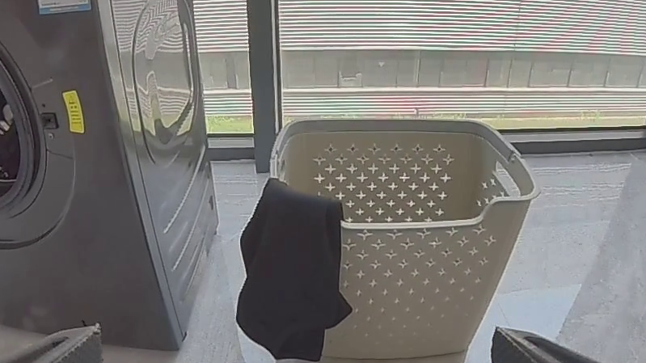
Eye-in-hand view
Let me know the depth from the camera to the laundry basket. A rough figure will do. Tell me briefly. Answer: Maybe 79cm.
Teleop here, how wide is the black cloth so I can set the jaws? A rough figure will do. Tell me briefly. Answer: roughly 13cm
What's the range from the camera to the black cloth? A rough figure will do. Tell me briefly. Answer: Approximately 52cm.
